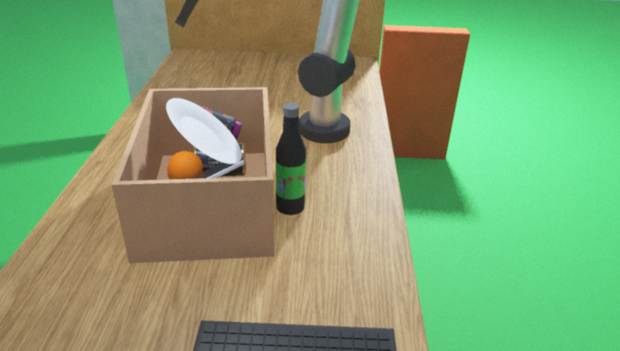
### Give the depth of the bottle near column 290, row 164 relative to the camera.
~39.2 inches.

### Estimate the camera's range to the plate near column 204, row 131.
~40.2 inches.

### Order point column 358, row 67 and point column 144, row 43 by distance to the camera: which is closest?
Point column 358, row 67.

### I'd like the distance from the camera to point column 241, row 209.
~35.1 inches.

### Would you say point column 346, row 76 or point column 426, row 90 is farther from the camera?
Point column 426, row 90.

### Does the gap between the lens and point column 281, row 210 exceed 60 inches?
No.

